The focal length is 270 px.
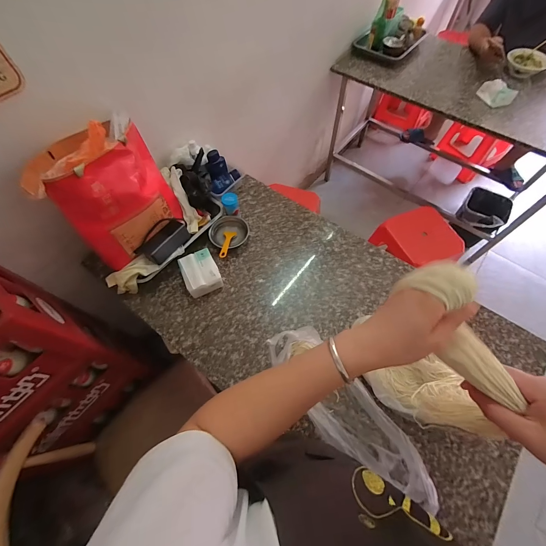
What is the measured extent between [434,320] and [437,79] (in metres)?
1.490

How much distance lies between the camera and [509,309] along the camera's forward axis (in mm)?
1472

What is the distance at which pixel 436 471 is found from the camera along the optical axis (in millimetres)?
578

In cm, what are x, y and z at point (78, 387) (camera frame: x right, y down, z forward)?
(-54.0, 31.6, 75.1)

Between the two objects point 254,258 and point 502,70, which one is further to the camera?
point 502,70

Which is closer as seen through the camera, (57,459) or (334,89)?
(57,459)

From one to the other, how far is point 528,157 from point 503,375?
6.061 ft

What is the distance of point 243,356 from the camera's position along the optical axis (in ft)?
2.265

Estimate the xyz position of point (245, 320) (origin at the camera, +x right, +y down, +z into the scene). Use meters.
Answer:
(-0.075, 0.129, 0.736)

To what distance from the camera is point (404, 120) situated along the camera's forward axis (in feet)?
6.957

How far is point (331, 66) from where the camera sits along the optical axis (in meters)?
1.340

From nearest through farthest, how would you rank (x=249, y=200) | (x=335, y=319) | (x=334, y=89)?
(x=335, y=319) → (x=249, y=200) → (x=334, y=89)

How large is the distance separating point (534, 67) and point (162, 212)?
171.4cm

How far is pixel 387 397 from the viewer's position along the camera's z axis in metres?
0.576

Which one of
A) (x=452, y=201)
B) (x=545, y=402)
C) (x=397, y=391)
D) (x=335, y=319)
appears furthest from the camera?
(x=452, y=201)

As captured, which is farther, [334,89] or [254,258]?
[334,89]

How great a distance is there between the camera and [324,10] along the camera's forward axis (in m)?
1.180

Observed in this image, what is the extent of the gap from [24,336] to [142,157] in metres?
0.476

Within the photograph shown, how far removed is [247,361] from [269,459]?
13.98 inches

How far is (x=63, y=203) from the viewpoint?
56.2cm

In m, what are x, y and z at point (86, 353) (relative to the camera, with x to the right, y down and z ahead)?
(-0.441, 0.190, 0.641)

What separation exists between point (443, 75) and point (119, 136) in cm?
144.9

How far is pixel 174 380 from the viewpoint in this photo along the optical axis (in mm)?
1107
